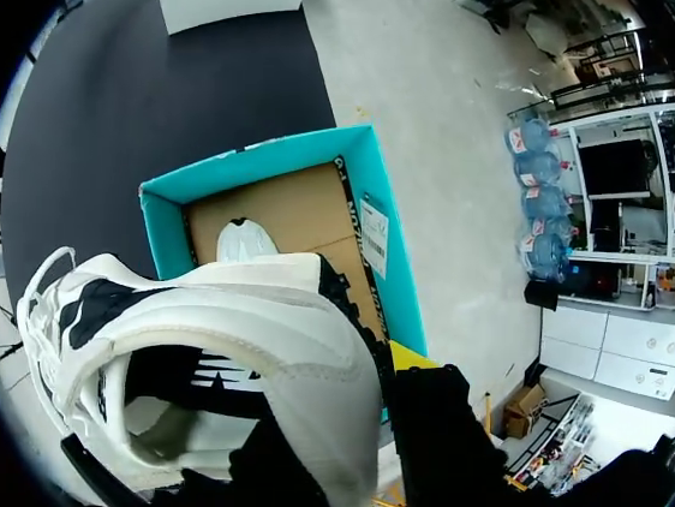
Check whether the distance from the camera to the tag @ (374,232) exceeds 69cm. Return a boolean.
false
I'm trying to tell which is farther from the camera, the shoebox @ (166,230) or the white shoe @ (243,239). Use a full sentence.
Out of the shoebox @ (166,230) and the white shoe @ (243,239), the one further from the camera is the white shoe.
With the spot at (291,341) as zero, what's the depth of the spot at (583,198)? Report lengths in cm. Round it. Use a full sentence.
The front-to-back separation from the spot at (291,341) back to the spot at (583,198) is 150cm.
Find which of the spot at (424,189) and the spot at (328,373) lies farther from the camera. Use a full sentence.
Looking at the spot at (424,189) and the spot at (328,373), the one further back is the spot at (424,189).
